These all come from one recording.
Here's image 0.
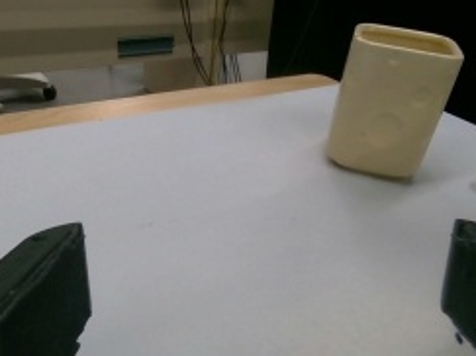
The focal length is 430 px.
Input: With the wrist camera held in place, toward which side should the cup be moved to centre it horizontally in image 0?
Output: left
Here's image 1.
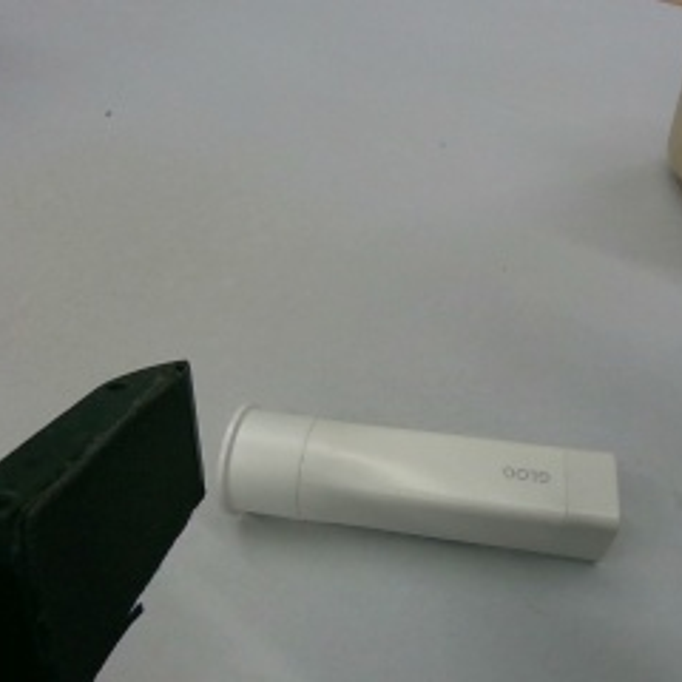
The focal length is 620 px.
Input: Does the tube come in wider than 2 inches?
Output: No.
